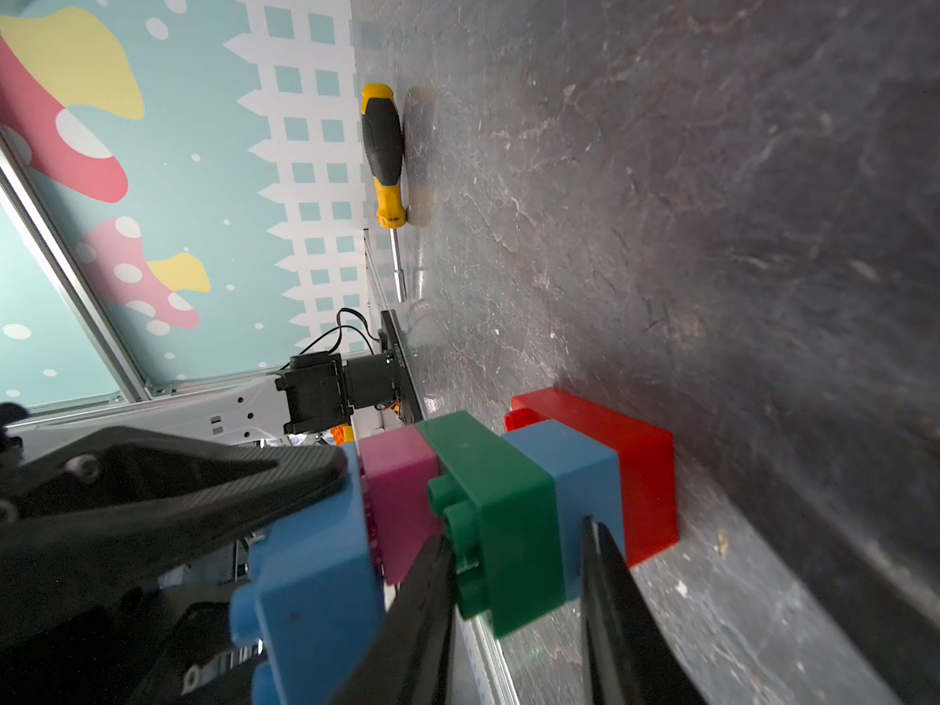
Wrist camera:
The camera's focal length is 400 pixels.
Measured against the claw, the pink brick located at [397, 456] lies left.
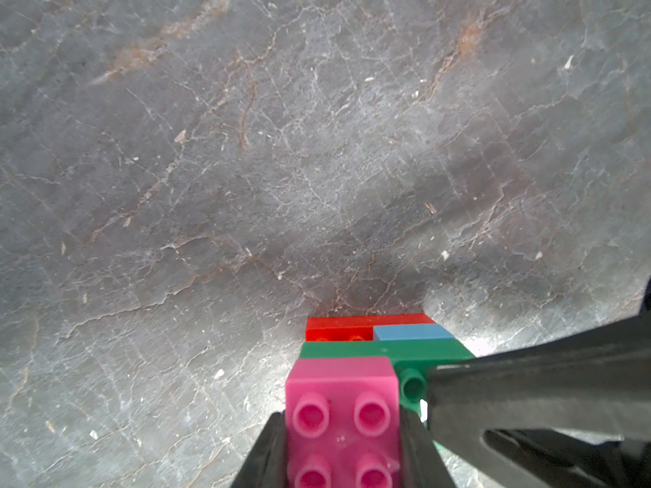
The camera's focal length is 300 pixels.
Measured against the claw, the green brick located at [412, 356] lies right.
